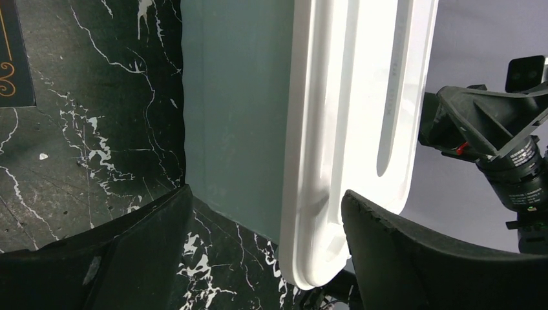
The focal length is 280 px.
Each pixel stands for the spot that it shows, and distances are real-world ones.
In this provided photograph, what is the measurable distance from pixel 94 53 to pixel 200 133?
9.0 centimetres

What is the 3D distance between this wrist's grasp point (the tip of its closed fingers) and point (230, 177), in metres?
0.060

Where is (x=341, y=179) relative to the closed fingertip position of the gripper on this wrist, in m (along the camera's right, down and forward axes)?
(0.043, -0.005, 0.007)

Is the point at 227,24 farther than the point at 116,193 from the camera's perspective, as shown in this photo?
No

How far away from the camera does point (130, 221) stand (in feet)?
0.311

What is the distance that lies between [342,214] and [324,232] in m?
0.019

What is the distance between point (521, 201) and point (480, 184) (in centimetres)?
30.3

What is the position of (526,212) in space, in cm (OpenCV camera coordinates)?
(30.9, 6.6, 33.1)

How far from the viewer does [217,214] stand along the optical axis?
308 millimetres

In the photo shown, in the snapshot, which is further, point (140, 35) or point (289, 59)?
point (140, 35)

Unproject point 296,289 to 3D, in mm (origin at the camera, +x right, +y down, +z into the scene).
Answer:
(50, 235, 497)

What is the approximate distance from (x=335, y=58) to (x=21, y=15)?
17.6 cm

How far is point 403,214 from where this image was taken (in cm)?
73.7

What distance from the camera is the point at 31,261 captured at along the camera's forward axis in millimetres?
49

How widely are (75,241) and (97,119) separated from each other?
0.148 m

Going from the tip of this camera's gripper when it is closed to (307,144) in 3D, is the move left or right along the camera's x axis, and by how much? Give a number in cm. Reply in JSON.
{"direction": "right", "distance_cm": 2.1}

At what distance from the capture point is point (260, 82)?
6.46 inches

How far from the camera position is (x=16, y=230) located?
0.558ft

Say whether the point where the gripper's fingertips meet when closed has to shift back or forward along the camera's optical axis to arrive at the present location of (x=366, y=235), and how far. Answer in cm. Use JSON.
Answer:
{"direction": "back", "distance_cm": 4.1}

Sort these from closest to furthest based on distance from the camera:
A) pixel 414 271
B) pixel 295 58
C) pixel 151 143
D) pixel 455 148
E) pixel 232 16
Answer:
pixel 414 271
pixel 295 58
pixel 232 16
pixel 151 143
pixel 455 148

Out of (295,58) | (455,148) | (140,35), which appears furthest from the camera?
(455,148)

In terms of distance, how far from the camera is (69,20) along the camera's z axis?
0.175 metres

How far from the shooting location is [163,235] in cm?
10.9

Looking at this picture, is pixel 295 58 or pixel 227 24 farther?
pixel 227 24

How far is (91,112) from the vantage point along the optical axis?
193 mm

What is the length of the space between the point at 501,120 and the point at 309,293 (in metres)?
0.429

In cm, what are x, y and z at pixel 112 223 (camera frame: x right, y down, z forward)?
(-5.3, 2.2, 9.3)
